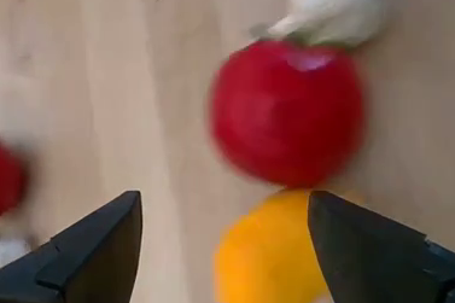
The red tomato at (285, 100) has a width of 0.061 metres.
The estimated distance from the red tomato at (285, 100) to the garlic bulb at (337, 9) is 0.053 metres.
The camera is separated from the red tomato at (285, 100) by 0.147 metres.
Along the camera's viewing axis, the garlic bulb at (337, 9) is 0.167 metres out.
